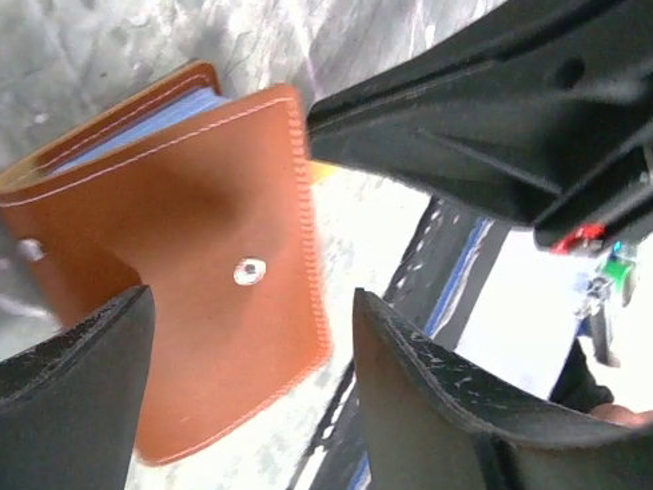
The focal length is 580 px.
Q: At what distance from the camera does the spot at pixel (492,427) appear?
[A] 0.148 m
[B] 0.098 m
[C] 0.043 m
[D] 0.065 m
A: D
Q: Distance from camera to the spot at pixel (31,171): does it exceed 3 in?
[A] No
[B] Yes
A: B
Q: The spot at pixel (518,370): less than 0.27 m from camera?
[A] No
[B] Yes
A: A
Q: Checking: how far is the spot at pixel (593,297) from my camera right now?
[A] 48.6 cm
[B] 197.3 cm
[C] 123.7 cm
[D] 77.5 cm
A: D
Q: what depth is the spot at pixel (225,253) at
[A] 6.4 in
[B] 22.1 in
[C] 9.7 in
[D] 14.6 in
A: A
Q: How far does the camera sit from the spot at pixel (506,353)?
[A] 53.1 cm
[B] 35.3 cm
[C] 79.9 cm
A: A
